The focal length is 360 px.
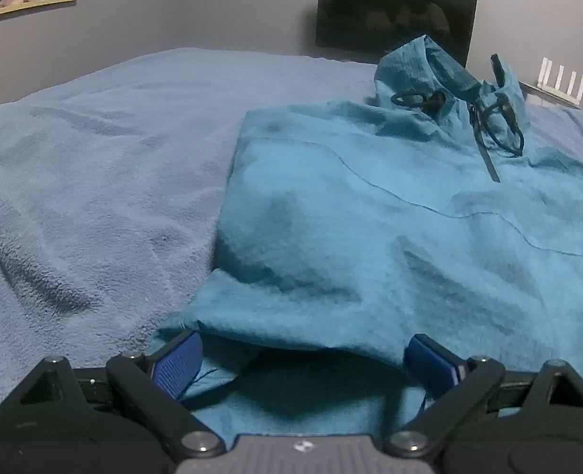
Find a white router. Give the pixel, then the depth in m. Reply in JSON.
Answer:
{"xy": [565, 95], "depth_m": 1.599}

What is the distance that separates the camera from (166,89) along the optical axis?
0.528 m

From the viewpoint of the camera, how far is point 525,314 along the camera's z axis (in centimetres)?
19.7

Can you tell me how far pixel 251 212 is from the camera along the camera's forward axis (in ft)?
0.694

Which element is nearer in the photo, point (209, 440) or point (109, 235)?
point (209, 440)

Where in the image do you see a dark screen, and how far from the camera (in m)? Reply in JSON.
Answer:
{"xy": [395, 6], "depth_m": 1.571}

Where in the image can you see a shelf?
[33, 3]

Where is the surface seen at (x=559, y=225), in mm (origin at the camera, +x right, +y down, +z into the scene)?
(282, -17, 298)

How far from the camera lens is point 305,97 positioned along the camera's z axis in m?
0.540

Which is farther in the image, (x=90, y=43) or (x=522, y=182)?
(x=90, y=43)

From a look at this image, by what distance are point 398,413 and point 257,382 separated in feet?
0.224

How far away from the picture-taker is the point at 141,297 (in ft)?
0.631

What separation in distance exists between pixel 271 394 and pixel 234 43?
8.052 ft

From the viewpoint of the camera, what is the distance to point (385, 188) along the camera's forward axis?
0.289 m

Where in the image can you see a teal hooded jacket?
[413, 230]

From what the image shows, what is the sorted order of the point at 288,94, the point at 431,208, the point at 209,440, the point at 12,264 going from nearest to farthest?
1. the point at 209,440
2. the point at 12,264
3. the point at 431,208
4. the point at 288,94

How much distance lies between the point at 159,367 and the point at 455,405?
8.8cm

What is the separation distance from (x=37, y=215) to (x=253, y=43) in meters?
2.277

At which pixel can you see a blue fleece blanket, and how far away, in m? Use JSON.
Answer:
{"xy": [80, 173], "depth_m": 0.279}

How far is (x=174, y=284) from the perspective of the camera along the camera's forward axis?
204 mm

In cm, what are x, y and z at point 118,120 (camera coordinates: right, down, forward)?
(-21.2, -14.4, 38.2)

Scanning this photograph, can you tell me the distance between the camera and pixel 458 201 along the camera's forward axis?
0.984 feet
